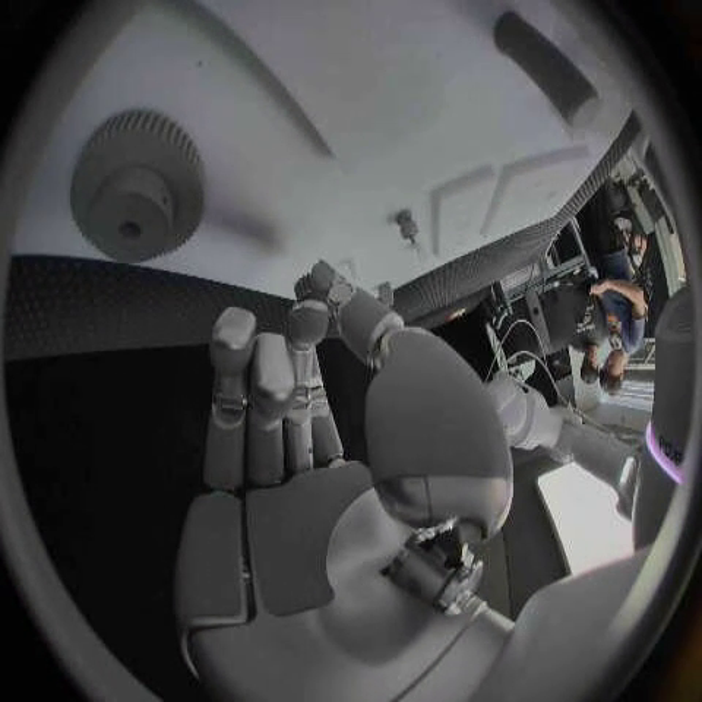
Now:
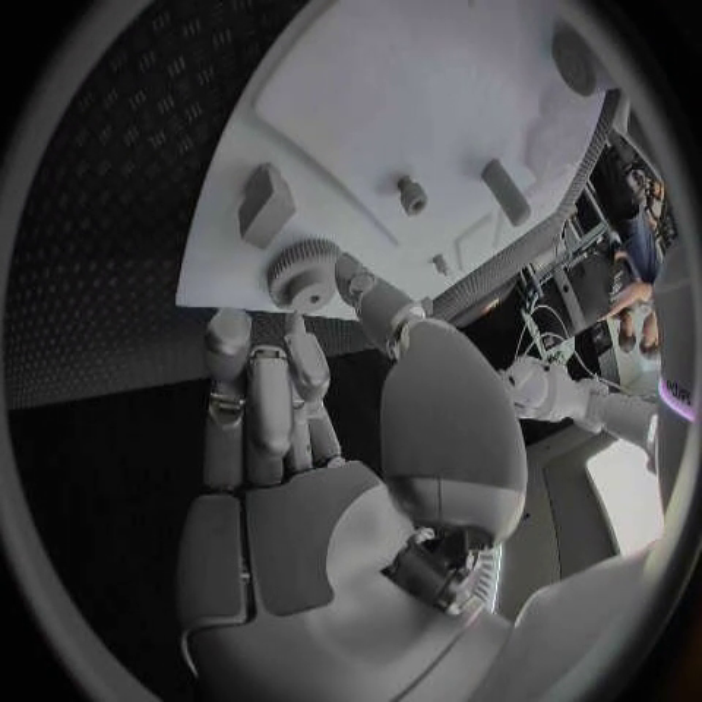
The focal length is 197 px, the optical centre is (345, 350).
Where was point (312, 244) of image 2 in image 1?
[130, 124]
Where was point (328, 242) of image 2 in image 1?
[165, 120]
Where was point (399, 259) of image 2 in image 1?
[334, 194]
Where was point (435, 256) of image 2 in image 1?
[400, 212]
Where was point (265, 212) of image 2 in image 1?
moved
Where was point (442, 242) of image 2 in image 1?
[411, 184]
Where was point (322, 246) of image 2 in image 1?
[147, 125]
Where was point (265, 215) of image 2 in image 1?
moved
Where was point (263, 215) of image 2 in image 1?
moved
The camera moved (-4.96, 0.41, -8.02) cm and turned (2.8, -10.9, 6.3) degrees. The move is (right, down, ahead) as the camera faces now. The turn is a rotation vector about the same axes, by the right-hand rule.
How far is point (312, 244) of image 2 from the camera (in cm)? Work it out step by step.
In image 1: (130, 124)
Lens distortion: too large to triangulate
Estimated depth ≈ 11.8 cm
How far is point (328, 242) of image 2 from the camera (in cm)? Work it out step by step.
In image 1: (165, 120)
Lens distortion: too large to triangulate
Estimated depth ≈ 12.6 cm
